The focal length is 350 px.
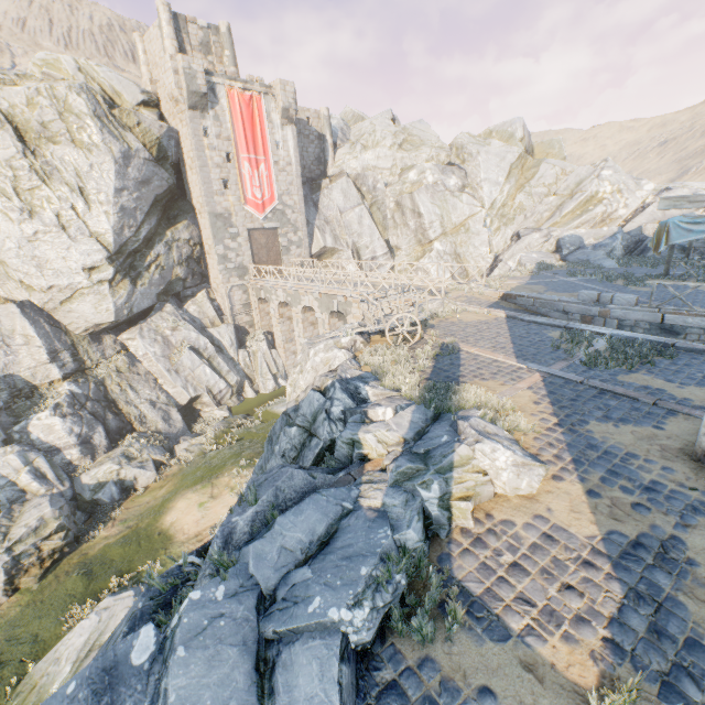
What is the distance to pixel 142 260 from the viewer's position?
24.0 meters

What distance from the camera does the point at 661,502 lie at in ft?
16.7

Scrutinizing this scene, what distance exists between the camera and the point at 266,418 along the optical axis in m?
22.5

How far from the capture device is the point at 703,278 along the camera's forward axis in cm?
1778

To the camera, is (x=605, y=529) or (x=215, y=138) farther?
(x=215, y=138)

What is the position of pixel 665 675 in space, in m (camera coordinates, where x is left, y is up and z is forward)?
(-2.89, -2.98, 3.25)

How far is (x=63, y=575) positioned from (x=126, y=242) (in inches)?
720

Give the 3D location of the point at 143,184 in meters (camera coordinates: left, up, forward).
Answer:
(13.83, 11.13, 23.36)

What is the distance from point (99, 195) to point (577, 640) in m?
27.8

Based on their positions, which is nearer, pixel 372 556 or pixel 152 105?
pixel 372 556

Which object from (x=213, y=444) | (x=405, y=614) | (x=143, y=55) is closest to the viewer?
(x=405, y=614)

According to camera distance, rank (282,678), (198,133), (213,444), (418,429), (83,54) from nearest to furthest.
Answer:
(282,678), (418,429), (213,444), (198,133), (83,54)

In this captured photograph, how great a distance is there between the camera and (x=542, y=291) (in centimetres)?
1830

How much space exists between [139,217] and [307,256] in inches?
551

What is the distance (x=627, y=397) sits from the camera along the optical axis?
25.7 ft

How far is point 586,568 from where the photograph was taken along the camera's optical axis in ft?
13.9

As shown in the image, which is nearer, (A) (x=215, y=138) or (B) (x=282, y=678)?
(B) (x=282, y=678)

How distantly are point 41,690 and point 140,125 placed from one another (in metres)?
29.4

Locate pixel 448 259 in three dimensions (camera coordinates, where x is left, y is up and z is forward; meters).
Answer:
(-9.33, 9.01, 34.12)

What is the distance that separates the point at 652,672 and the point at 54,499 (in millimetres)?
20133

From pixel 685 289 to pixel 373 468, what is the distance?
19126mm

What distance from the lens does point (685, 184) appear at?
32.7 meters

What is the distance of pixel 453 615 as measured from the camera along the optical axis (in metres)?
3.80
